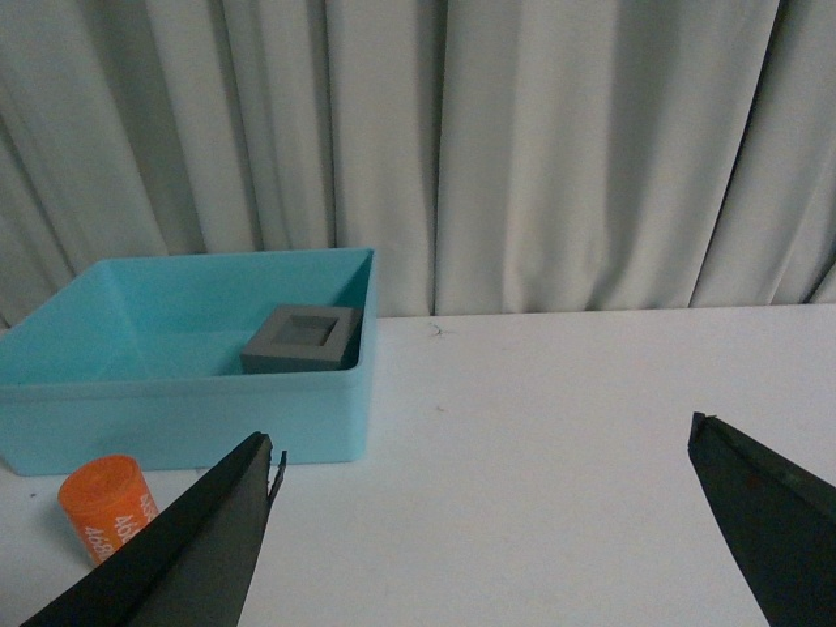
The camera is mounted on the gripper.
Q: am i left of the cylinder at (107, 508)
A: no
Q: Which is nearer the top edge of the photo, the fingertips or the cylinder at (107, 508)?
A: the fingertips
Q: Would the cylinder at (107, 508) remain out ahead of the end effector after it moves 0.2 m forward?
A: no
